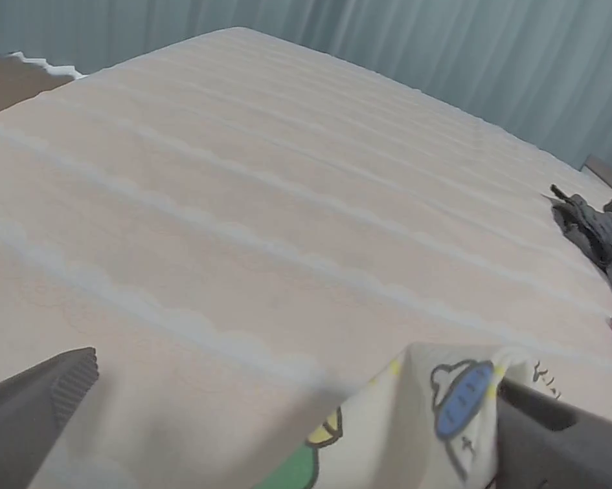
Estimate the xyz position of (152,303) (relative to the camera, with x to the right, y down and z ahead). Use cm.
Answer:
(-7.4, 3.1, 15.4)

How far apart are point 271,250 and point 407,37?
117.9cm

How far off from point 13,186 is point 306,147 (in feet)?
0.890

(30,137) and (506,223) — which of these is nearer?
(30,137)

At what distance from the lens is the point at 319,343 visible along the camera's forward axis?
17.3cm

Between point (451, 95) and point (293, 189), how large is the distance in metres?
1.190

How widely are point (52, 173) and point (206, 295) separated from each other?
0.471ft

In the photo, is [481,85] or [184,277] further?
[481,85]

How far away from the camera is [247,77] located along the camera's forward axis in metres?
0.478

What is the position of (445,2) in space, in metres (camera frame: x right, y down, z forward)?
(0.525, -0.813, 0.960)

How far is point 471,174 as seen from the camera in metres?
0.474

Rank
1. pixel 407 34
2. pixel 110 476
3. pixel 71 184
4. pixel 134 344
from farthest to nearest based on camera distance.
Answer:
pixel 407 34, pixel 71 184, pixel 134 344, pixel 110 476

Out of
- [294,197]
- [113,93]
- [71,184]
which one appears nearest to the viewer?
[71,184]

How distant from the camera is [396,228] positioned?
11.22 inches

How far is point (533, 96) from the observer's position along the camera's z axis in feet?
3.777

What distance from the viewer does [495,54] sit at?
3.482ft

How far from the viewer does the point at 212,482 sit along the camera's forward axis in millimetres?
107

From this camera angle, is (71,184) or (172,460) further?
(71,184)

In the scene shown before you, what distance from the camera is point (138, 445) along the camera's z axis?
10.6 cm

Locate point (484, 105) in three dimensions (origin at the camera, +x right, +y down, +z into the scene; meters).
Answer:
(0.721, -0.519, 1.192)

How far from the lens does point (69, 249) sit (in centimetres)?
15.4

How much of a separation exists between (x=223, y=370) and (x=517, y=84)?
1473mm

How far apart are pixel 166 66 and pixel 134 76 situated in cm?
7.6
